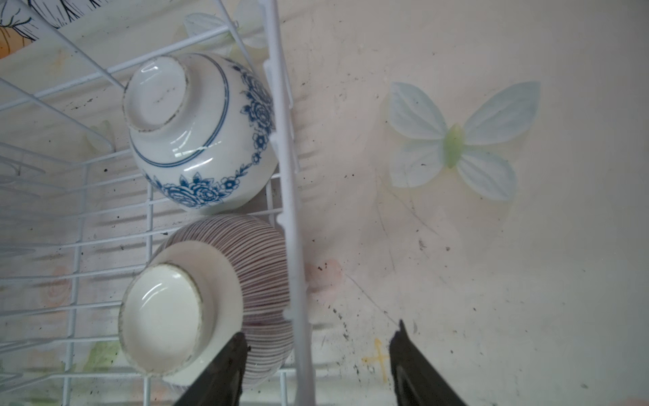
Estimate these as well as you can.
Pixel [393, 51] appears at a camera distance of 7.6 inches.
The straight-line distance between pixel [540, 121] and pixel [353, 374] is 8.4 inches.
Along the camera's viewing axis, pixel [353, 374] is 6.4 inches out.
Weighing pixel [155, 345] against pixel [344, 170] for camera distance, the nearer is pixel [155, 345].
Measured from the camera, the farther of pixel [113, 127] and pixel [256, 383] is pixel [113, 127].
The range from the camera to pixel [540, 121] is 6.3 inches.
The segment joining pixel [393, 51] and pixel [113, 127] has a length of 11.9 inches.
